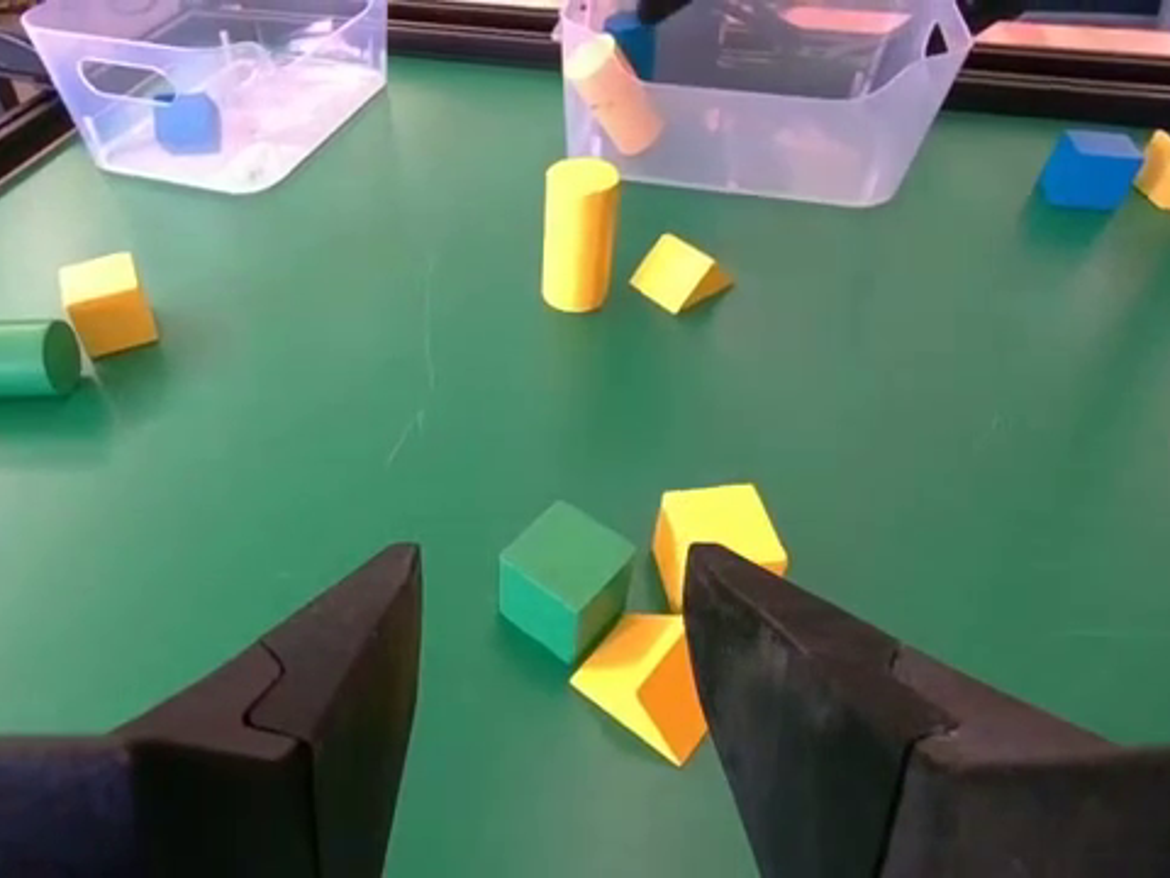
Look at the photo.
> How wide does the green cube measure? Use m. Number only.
0.039
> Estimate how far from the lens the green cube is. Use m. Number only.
0.225
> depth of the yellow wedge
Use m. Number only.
0.215
